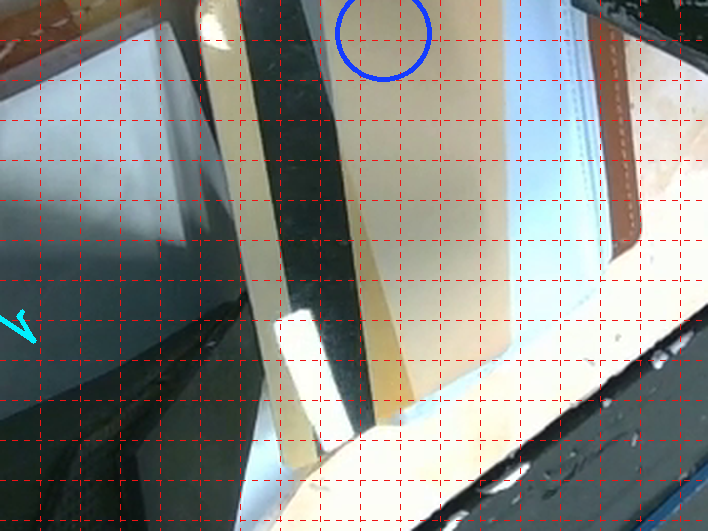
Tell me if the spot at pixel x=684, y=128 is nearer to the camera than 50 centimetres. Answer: yes
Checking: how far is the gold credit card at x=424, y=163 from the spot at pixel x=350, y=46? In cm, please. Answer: approx. 2.6 centimetres
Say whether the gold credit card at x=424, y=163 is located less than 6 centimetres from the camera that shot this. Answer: no
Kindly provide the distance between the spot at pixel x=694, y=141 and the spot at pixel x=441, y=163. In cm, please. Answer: approx. 9.7 centimetres
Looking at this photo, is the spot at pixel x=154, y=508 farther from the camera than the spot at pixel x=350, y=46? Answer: no
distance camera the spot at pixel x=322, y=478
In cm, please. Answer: approx. 19.2 centimetres
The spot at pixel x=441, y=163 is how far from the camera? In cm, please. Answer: approx. 15.6 centimetres
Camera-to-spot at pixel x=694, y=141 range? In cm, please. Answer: approx. 21.9 centimetres
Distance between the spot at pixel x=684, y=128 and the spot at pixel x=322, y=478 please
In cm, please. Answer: approx. 12.1 centimetres
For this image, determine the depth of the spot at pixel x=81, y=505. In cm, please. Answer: approx. 9.0 centimetres
